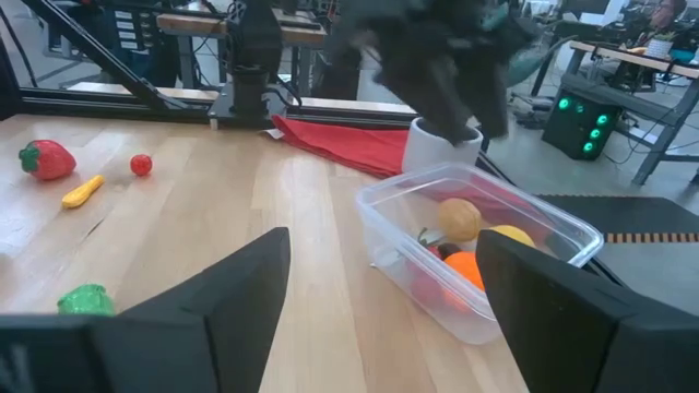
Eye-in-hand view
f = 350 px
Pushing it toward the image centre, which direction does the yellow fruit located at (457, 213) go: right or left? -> left
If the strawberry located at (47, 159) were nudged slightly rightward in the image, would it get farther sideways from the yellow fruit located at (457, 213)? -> no
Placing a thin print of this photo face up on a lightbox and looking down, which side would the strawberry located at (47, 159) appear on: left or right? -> left
